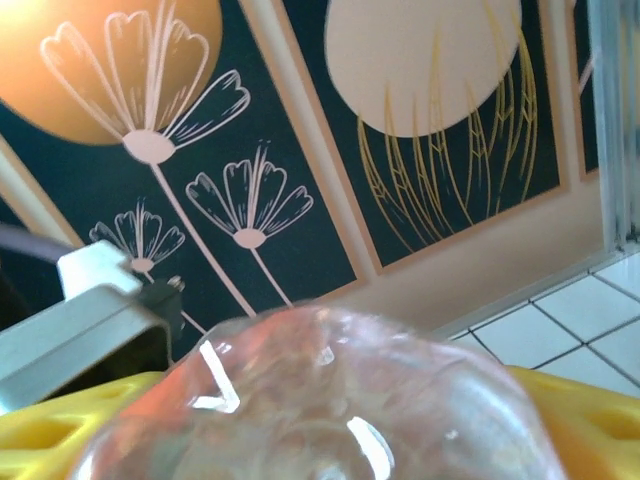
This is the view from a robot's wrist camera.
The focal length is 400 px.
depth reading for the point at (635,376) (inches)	17.1
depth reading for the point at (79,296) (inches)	4.0
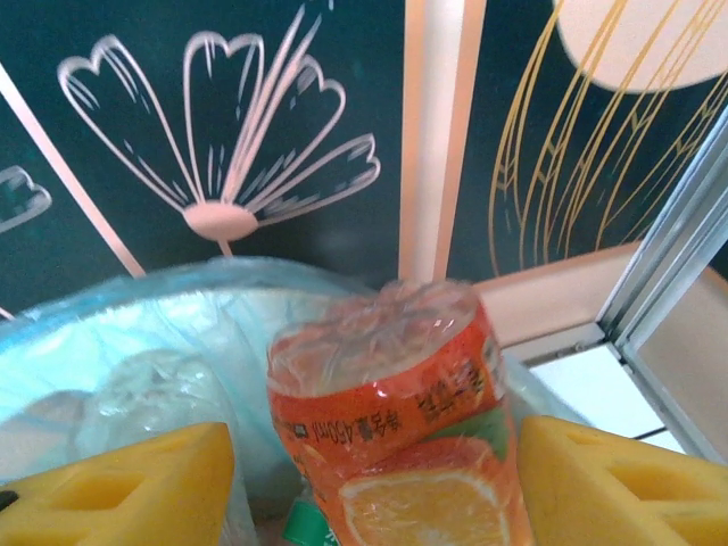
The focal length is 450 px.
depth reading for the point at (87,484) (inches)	2.7
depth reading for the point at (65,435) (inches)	6.9
